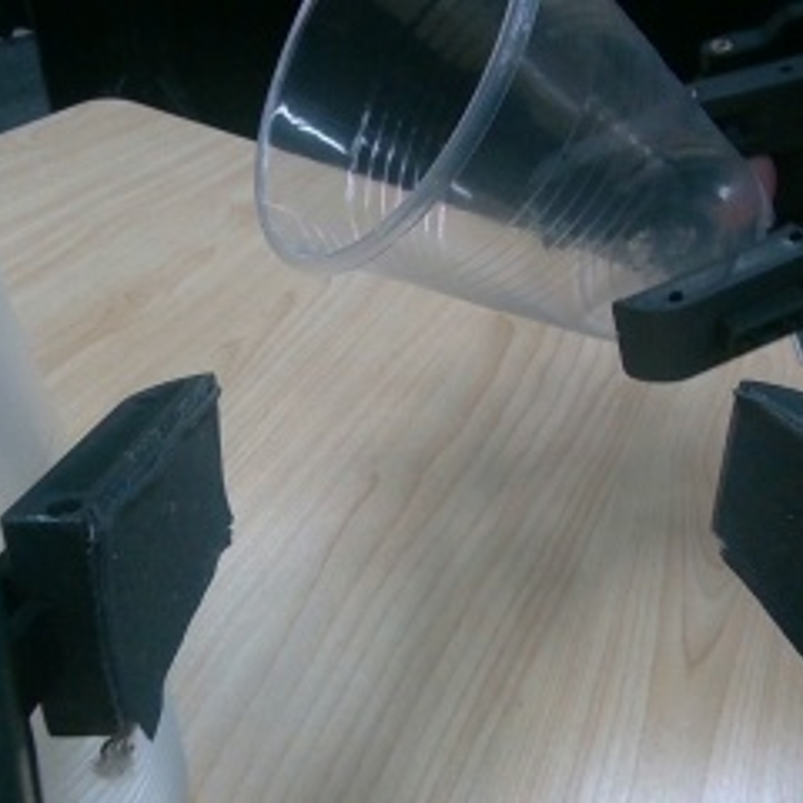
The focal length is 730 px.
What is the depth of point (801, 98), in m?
0.176
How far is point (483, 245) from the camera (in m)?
0.115
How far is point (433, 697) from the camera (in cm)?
22.1
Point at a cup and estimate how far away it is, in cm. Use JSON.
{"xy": [500, 165], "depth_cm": 10.3}
